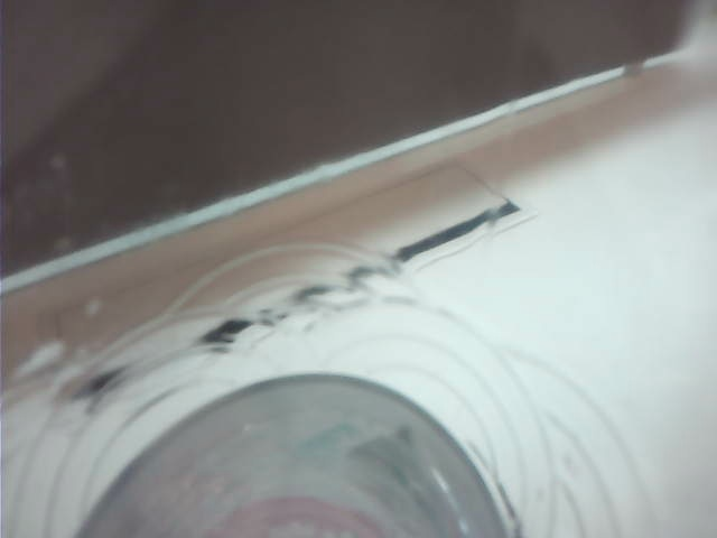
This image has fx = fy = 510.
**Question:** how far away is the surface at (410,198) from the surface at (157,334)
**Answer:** Approximately 24.0 centimeters.

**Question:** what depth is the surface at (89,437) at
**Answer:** 30.5 centimeters or so.

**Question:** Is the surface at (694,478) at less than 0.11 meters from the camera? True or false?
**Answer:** false

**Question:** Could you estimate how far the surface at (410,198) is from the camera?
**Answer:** Somewhere near 46.1 centimeters.

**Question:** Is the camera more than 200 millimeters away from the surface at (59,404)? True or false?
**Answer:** true

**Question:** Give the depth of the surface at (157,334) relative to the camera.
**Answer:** Its depth is about 36.3 centimeters.

